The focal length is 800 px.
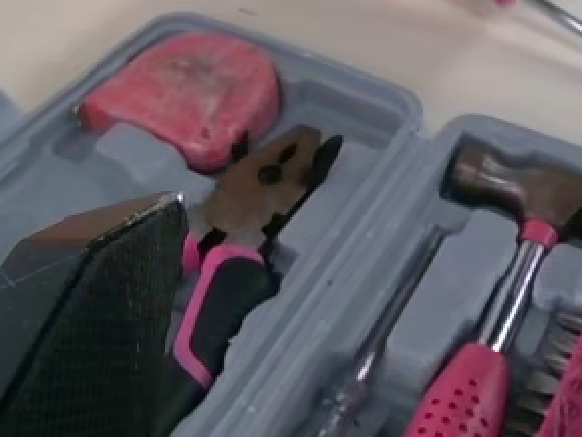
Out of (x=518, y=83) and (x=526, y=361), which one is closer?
(x=526, y=361)

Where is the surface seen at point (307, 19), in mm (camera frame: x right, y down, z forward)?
(8, -91, 358)

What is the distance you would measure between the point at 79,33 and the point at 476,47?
0.174 meters

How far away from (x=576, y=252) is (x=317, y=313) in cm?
8.6

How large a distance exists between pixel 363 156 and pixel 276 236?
45 millimetres

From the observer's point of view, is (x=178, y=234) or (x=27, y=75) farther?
(x=27, y=75)

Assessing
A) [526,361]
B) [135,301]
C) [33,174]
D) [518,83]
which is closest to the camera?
[135,301]

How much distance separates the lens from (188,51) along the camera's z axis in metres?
0.306

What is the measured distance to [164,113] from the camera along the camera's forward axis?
288 millimetres

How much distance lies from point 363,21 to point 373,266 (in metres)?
0.155

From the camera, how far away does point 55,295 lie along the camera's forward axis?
0.232ft

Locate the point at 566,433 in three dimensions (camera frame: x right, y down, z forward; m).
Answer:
(0.073, 0.057, 0.205)

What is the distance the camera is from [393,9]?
0.361 m

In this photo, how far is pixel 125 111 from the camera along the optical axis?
0.290 metres

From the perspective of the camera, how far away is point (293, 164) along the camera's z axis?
27.2 centimetres

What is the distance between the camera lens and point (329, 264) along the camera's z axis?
24.2cm

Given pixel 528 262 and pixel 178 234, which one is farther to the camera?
pixel 528 262

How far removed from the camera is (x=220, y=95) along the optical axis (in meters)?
0.290

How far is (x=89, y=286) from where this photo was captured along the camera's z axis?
74 millimetres

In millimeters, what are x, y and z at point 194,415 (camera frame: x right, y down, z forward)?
(-24, 51, 214)

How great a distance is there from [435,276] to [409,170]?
0.140 ft

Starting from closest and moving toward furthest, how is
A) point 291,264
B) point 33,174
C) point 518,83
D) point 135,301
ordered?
point 135,301
point 291,264
point 33,174
point 518,83

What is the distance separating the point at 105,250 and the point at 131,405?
17 mm
